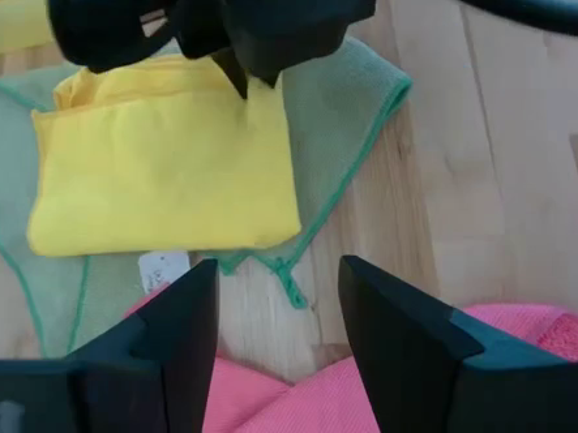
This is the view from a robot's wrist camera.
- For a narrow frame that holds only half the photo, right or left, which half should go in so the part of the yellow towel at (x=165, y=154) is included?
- Left
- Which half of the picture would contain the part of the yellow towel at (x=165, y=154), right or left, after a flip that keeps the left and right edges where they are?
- Left
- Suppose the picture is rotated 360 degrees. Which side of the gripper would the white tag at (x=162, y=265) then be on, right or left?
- Left
